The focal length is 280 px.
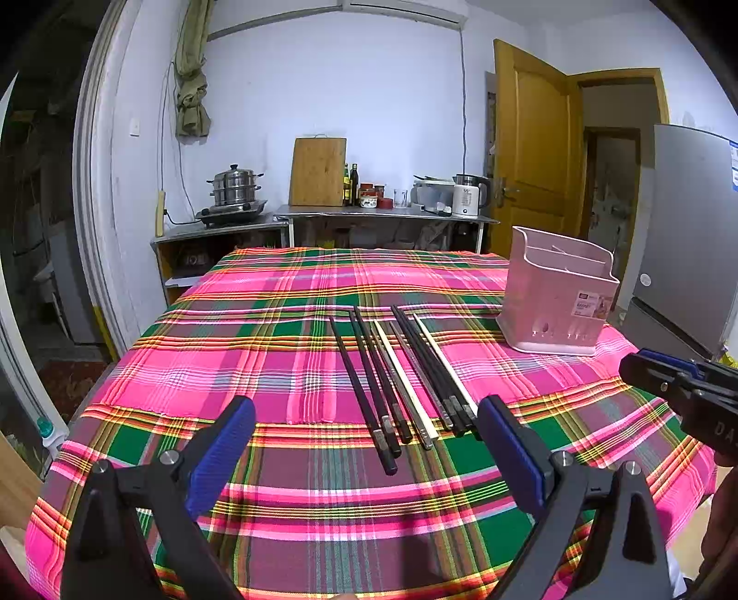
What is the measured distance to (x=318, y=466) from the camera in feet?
0.589

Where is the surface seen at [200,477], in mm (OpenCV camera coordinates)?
(-45, 44, 60)

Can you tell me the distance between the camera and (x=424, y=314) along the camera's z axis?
38.8cm

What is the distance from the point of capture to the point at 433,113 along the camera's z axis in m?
1.455

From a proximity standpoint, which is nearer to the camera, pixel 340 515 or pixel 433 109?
pixel 340 515

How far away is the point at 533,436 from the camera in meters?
0.075

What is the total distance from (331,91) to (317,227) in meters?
0.899

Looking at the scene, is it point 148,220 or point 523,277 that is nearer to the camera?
point 523,277

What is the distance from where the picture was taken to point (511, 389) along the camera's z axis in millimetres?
248

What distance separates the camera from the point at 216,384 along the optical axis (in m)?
0.247

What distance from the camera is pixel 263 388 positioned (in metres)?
0.248

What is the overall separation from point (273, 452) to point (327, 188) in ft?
5.260

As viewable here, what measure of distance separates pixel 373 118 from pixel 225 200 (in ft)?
3.323

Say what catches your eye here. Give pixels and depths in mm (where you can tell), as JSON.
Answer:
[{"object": "steamer pot", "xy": [233, 187], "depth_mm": 1219}, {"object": "grey fridge", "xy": [687, 231]}, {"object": "pink divided utensil basket", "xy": [561, 298], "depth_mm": 275}, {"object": "wooden door", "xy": [531, 148], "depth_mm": 1290}, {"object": "plaid tablecloth", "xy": [258, 360], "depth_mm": 286}, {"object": "counter", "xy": [383, 215], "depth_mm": 1292}]

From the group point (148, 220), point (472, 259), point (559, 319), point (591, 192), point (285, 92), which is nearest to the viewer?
point (559, 319)

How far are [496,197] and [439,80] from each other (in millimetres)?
911

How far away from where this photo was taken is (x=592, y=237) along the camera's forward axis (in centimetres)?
261.0

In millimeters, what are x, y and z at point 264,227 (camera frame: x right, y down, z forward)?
(-460, -412, 1202)
